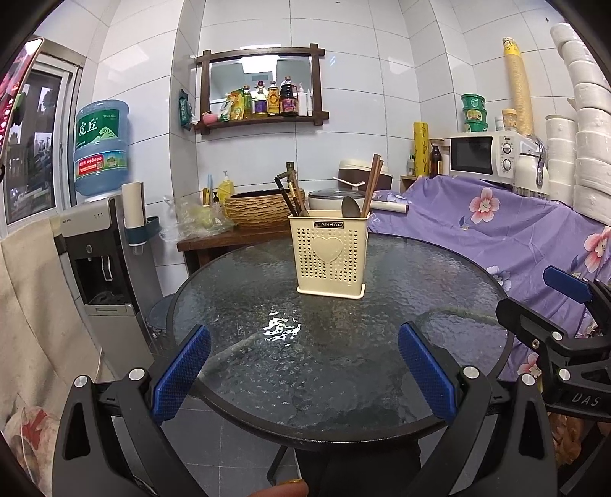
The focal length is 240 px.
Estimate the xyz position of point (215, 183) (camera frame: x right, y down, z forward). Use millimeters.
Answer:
(-527, -429, 1258)

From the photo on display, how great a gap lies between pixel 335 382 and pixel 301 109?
130.3cm

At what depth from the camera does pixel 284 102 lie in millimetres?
1059

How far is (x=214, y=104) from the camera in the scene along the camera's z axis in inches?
43.49

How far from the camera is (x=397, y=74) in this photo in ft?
3.792

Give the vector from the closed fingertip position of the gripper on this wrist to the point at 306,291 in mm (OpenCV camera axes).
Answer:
(4, 33, 337)

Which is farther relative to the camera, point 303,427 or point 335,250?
point 335,250

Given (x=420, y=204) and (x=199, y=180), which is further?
(x=199, y=180)

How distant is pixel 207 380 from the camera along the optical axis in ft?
0.852

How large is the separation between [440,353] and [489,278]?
21.62 inches

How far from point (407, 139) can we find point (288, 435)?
1666mm

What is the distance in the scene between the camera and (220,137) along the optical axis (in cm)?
117.1

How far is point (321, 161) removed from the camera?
1.318 meters

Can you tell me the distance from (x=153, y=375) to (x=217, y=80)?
156.0 centimetres

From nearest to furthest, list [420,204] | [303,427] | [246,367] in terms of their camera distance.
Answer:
[303,427] < [246,367] < [420,204]

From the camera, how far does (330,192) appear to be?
1.051 meters

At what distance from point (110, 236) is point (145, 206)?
0.935 ft

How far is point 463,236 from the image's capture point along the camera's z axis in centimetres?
77.2

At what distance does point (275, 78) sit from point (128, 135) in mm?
899

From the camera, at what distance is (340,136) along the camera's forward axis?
1.279 m

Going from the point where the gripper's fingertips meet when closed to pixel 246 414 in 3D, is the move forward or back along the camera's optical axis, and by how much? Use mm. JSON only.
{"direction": "forward", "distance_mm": 81}

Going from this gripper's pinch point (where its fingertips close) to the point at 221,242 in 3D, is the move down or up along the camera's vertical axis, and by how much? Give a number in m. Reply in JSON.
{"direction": "up", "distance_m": 0.094}

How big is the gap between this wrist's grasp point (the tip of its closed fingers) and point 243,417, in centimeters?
17.3

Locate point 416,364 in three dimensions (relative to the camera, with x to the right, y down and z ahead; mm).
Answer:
(49, 47, 87)

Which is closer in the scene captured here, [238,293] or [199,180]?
[238,293]

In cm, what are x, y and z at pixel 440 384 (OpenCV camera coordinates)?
(4.9, 4.6, 6.5)

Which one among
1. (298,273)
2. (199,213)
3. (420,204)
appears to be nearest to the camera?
(298,273)
